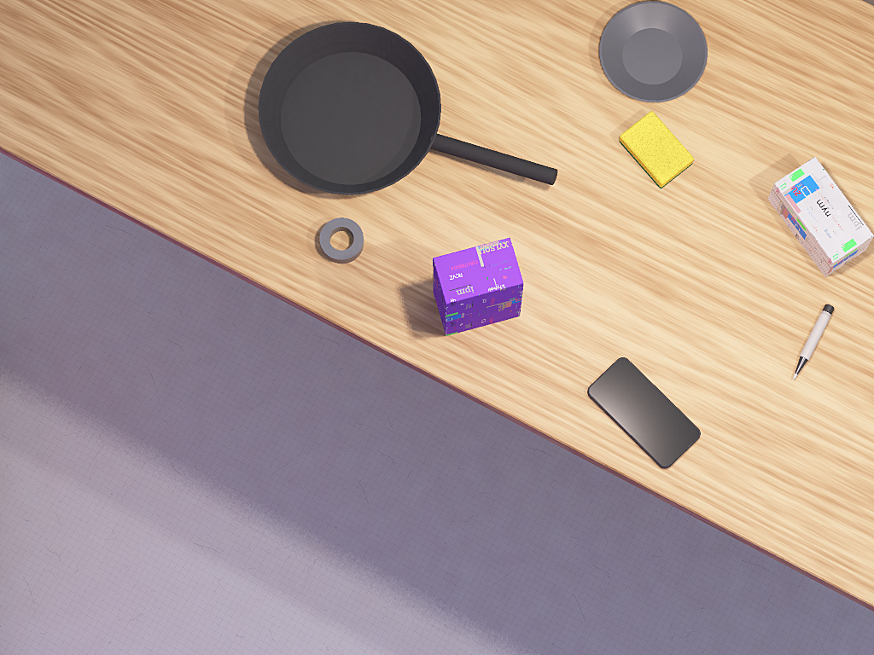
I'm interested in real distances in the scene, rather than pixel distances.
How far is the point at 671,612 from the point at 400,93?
113.3cm

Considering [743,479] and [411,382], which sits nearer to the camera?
[743,479]

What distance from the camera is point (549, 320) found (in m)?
3.265

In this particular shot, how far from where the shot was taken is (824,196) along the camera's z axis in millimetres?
3233

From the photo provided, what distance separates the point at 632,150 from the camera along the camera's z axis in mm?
3298

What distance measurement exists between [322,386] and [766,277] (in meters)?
1.079

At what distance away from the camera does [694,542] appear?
4079mm

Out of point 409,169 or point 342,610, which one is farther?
point 342,610

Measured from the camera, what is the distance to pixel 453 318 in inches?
125.25

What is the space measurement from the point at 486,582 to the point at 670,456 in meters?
0.915

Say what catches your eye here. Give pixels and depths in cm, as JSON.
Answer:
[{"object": "box", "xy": [820, 217], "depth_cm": 322.6}]

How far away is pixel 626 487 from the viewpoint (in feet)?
13.460

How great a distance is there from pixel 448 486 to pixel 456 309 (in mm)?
1005

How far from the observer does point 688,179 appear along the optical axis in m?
3.312

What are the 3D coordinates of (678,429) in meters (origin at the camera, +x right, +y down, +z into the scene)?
(0.310, 0.131, 3.220)

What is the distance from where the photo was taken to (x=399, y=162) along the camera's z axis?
331.4 centimetres

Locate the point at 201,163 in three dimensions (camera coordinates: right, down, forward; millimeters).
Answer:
(-312, -217, 3319)
